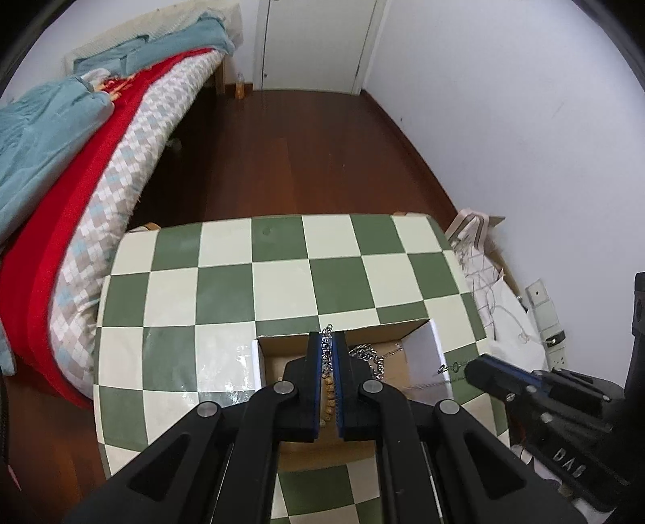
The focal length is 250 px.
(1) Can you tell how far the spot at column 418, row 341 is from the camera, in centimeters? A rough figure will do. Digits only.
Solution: 26
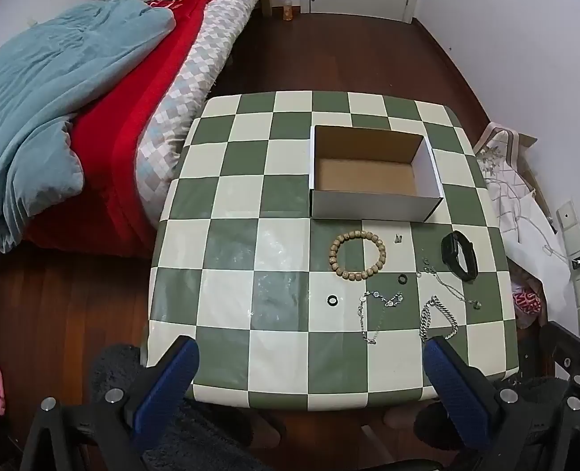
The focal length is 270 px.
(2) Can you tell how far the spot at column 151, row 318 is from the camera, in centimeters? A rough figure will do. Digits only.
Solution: 34
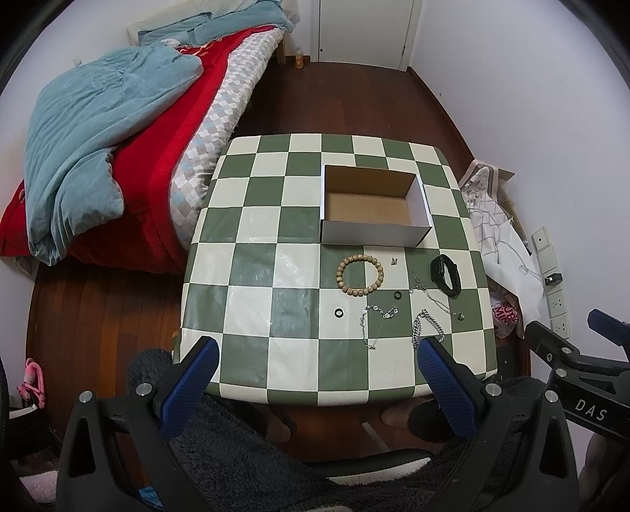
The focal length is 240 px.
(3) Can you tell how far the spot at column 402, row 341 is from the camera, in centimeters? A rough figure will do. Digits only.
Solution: 35
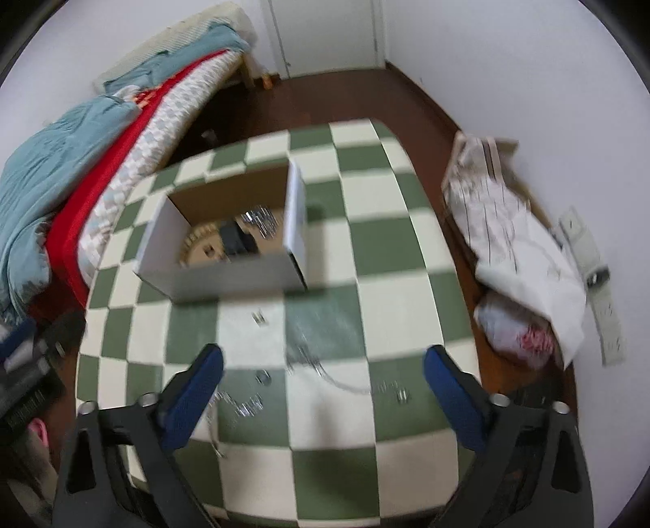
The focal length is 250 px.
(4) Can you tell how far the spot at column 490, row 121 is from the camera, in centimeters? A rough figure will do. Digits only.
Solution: 69
